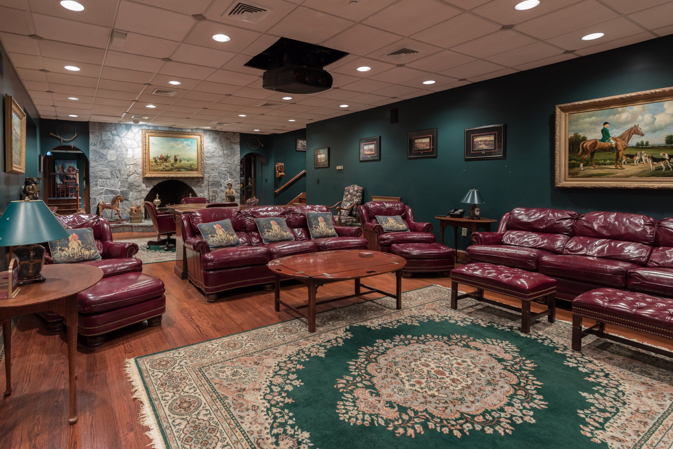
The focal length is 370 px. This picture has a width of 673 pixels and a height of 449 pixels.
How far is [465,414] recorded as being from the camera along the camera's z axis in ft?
6.98

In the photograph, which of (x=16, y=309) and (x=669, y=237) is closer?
(x=16, y=309)

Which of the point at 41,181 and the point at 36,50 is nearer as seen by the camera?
the point at 36,50

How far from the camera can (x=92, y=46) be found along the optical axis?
4223 millimetres

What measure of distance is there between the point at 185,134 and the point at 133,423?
10223mm

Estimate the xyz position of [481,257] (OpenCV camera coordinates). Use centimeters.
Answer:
(183, 42, 472)

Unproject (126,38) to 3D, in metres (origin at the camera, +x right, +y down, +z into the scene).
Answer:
(-2.23, -1.97, 3.97)

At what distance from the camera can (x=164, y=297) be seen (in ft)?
12.0

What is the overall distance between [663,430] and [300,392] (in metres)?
1.99

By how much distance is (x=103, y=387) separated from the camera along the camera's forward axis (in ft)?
7.91

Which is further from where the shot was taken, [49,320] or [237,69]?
[237,69]

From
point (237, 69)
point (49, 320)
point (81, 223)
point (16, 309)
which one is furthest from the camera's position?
point (237, 69)

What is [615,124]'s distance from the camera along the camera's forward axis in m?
4.49

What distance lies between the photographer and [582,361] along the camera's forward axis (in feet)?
9.05

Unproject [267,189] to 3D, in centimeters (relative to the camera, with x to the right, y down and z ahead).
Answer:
(-240, -122, 1305)

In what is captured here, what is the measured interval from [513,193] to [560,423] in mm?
4120

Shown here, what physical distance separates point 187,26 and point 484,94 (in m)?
4.37

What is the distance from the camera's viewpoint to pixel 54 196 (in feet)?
39.9

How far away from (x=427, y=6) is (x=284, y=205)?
348 inches

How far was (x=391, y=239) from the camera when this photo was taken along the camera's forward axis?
18.2ft

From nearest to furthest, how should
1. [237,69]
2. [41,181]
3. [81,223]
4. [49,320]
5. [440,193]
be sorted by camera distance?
[49,320] → [81,223] → [237,69] → [440,193] → [41,181]

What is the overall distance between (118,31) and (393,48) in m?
2.93

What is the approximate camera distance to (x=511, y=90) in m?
5.50
